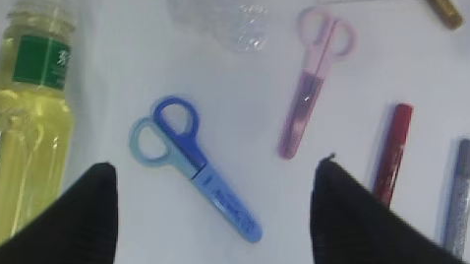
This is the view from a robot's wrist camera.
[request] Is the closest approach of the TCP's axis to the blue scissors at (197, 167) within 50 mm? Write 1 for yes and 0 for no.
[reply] 0
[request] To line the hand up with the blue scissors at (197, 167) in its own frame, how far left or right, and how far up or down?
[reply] 11 mm to the left, then 116 mm down
